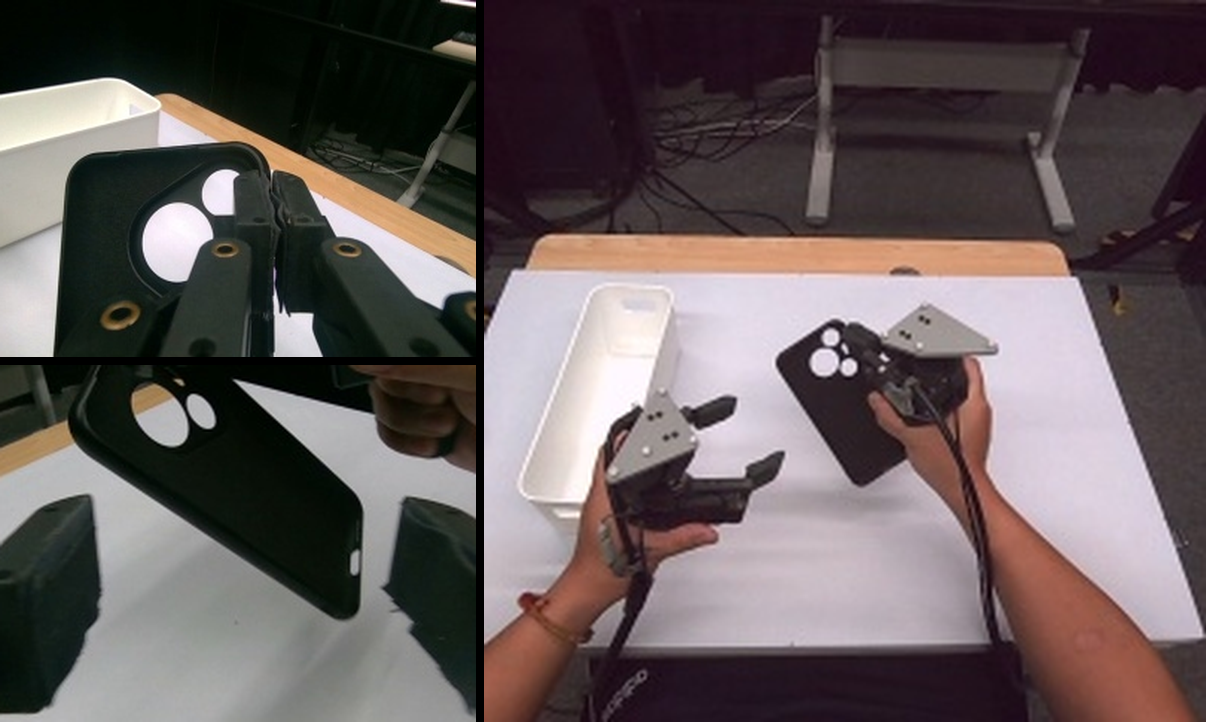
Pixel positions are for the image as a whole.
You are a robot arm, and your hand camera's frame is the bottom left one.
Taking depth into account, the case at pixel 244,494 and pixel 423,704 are fifteen centimetres apart.
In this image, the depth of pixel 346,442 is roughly forty-eight centimetres.
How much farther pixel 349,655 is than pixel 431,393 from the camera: seven centimetres.
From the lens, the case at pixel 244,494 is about twenty centimetres away.
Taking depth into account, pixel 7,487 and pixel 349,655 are thirty-four centimetres apart.
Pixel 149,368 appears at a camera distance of nineteen centimetres.
